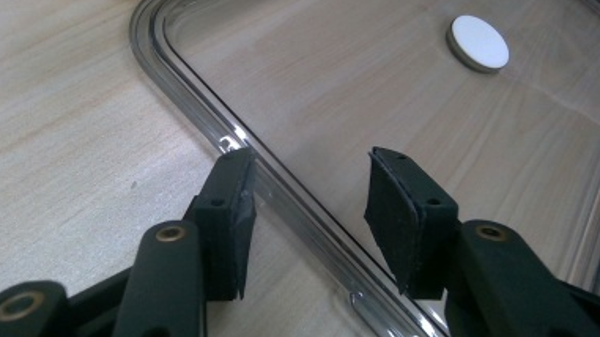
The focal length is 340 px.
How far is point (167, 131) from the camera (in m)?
0.113
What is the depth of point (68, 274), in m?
0.089
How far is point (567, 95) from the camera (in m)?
0.196
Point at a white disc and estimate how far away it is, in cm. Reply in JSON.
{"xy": [481, 41], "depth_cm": 17.9}
